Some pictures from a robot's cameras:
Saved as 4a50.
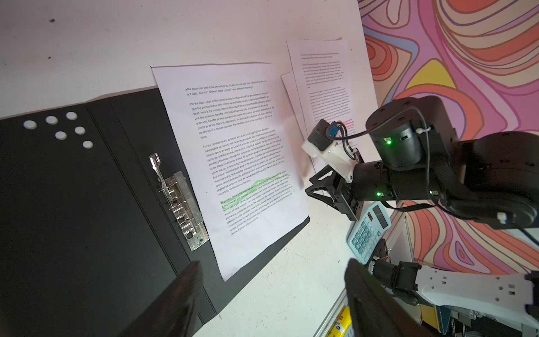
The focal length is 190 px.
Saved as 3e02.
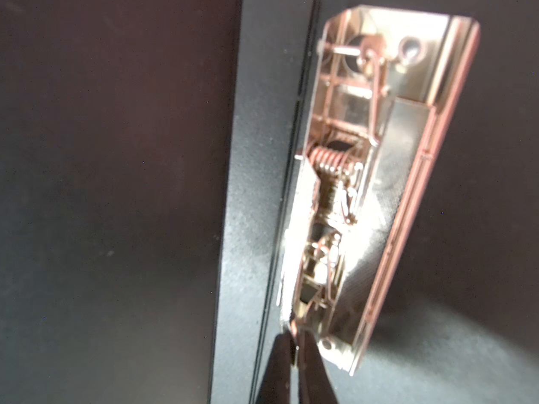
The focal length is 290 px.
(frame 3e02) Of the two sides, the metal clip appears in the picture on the right.
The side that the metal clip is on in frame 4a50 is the left.
